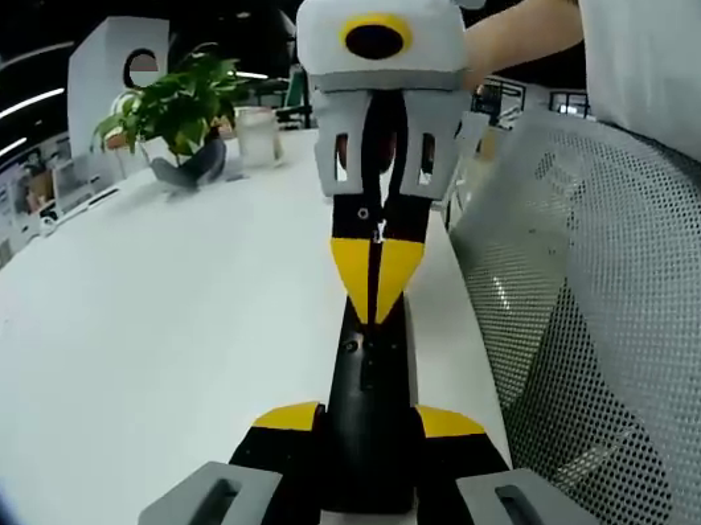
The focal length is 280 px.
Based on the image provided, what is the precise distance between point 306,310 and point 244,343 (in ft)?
0.163

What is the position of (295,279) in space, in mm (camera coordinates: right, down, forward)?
(-44, 14, 223)

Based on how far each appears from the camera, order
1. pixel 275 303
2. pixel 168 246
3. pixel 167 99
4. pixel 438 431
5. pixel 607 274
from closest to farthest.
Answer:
pixel 438 431 < pixel 607 274 < pixel 275 303 < pixel 168 246 < pixel 167 99

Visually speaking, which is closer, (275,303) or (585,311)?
(585,311)

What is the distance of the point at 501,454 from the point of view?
95mm

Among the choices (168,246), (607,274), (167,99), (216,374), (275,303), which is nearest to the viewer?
(607,274)

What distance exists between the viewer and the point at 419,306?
0.634 ft

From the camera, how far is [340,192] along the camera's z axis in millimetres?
139

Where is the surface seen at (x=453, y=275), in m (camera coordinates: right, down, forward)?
(0.086, 0.011, 0.223)

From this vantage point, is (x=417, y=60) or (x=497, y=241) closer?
(x=417, y=60)

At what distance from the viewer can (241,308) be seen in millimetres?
194

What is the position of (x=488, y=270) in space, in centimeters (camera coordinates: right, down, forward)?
(11.4, 0.6, 21.1)

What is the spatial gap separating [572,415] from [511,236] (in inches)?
5.79

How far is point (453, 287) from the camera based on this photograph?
20.9cm

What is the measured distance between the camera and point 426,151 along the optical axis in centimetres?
13.0

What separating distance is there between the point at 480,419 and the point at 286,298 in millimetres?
153

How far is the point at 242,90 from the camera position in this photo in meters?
0.538

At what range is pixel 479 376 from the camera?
0.451 ft

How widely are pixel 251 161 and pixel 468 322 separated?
0.549 m

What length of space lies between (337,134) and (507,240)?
0.519 feet

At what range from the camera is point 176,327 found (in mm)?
176

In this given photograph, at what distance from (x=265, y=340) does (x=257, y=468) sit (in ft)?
0.361

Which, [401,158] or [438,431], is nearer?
[438,431]
